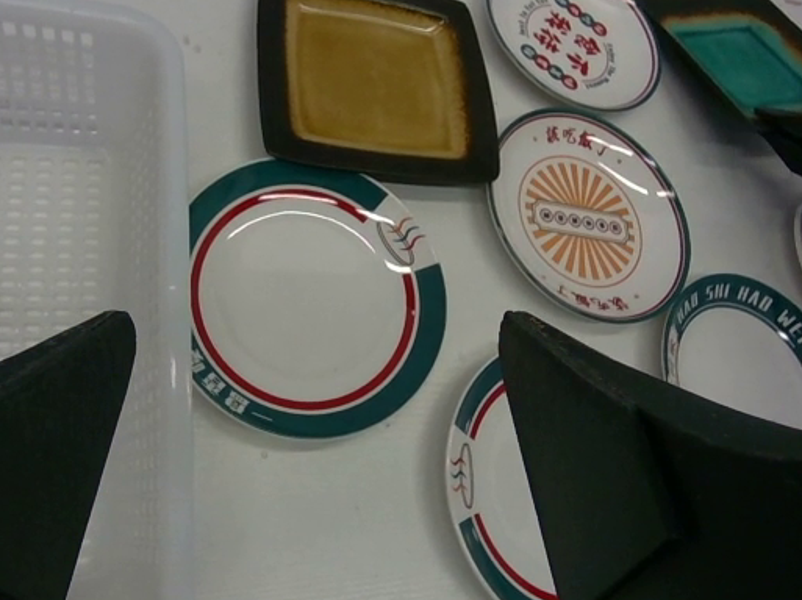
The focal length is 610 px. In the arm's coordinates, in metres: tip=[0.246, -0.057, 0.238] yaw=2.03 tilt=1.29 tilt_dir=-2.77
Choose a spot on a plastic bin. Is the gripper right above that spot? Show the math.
Plastic bin: pixel (171, 110)
Spot straight below the gripper: (213, 434)
Gap right in the picture ≈ -0.044 m
Gap up in the picture ≈ 0.157 m
Picture right, in the arm's axes = (cos(yaw), sin(yaw)) = (cos(2.03), sin(2.03)) = (-0.443, 0.896)
Picture up, in the arm's axes = (-sin(yaw), cos(yaw)) = (-0.896, -0.443)
Move = gap right · picture right + gap up · picture up = -0.044 · (-0.443, 0.896) + 0.157 · (-0.896, -0.443) = (-0.121, -0.109) m
Goal = tip + move = (0.246, -0.057) + (-0.121, -0.109) = (0.125, -0.166) m
Length of the move = √((-0.121)² + (-0.109)²) = 0.163 m
Lined up (within 0.02 m)? 0.163 ≥ 0.02, so no
